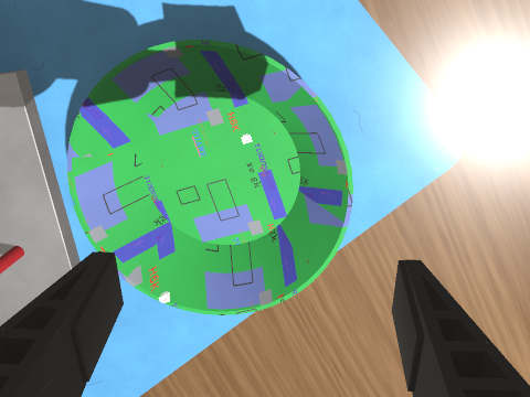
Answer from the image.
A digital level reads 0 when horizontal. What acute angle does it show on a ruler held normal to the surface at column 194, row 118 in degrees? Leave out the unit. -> 90
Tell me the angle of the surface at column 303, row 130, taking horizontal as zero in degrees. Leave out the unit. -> 49
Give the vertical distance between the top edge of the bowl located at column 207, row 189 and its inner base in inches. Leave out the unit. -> 1.2
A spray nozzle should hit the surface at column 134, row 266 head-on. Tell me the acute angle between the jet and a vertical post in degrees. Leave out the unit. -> 49
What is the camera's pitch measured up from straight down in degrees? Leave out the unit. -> 22
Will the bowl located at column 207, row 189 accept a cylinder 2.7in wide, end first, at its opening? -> yes
